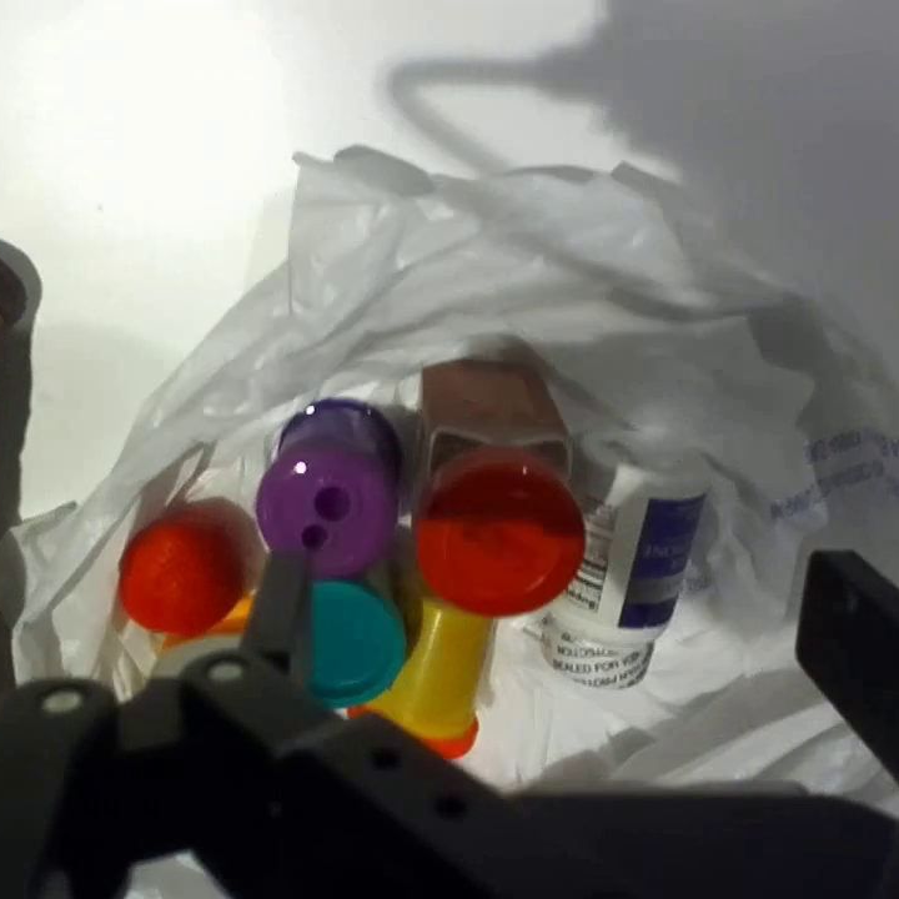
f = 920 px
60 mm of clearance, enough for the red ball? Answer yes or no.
yes
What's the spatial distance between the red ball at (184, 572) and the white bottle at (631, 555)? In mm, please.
I get 151 mm.
